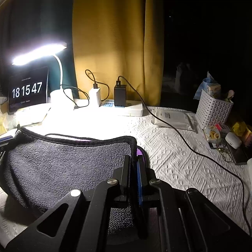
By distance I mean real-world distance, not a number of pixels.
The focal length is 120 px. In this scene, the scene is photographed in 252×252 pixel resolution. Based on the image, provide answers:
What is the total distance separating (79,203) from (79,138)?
0.26 metres

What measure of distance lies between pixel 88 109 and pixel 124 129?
155 mm

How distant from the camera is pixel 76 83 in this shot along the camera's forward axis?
0.44 metres

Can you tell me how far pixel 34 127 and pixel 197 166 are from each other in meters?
0.50

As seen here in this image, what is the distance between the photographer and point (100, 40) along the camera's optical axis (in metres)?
0.31

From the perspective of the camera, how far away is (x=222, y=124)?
0.30m

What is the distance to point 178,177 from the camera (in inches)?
8.33

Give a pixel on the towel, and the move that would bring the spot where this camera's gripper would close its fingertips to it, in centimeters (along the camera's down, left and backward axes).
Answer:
(66,161), offset (1.0, 8.9, -1.4)

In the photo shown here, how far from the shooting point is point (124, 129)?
0.34m

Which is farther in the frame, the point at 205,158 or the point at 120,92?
the point at 120,92

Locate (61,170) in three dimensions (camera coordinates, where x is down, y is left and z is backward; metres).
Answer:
(0.058, 0.085, -0.132)

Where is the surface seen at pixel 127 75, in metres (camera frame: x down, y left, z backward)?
(-0.172, -0.002, -0.385)

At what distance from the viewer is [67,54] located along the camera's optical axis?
36.5 cm

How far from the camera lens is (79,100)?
0.47m

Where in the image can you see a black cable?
(192,150)

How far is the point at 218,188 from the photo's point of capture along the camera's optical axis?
0.17m

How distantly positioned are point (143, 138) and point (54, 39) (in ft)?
1.60

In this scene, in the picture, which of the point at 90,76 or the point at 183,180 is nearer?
the point at 183,180

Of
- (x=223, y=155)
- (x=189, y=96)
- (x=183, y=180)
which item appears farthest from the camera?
(x=189, y=96)

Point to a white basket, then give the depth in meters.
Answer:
(213, 109), 0.293 meters
